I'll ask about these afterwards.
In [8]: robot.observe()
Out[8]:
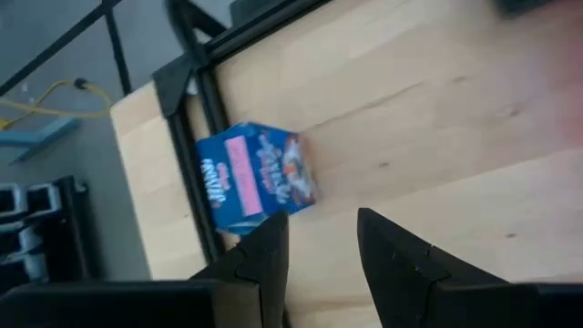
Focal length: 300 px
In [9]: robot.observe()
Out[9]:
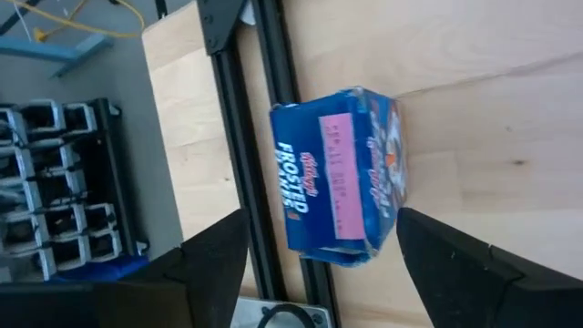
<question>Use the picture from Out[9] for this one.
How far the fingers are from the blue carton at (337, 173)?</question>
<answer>1.0 inches</answer>
